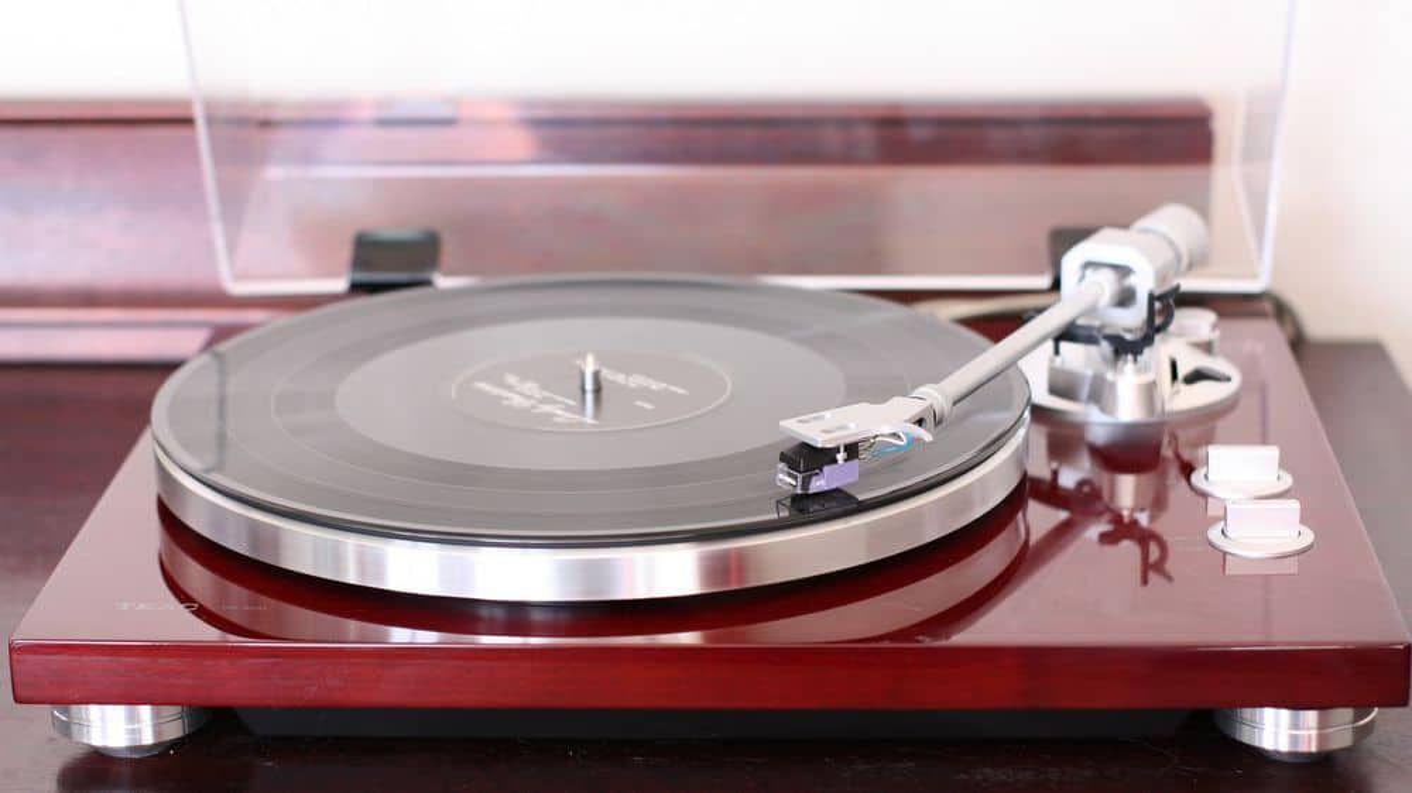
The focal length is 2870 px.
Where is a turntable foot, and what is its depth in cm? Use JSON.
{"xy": [1296, 730], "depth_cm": 86.7}
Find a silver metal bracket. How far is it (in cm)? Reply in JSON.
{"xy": [1130, 383], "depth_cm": 102.7}
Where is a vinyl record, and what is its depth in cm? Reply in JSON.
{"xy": [534, 425], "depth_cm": 98.1}
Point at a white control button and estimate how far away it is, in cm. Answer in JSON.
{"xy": [1261, 529], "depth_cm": 92.0}
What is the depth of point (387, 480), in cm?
91.9
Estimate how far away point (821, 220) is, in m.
1.255
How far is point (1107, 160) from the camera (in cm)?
124.9
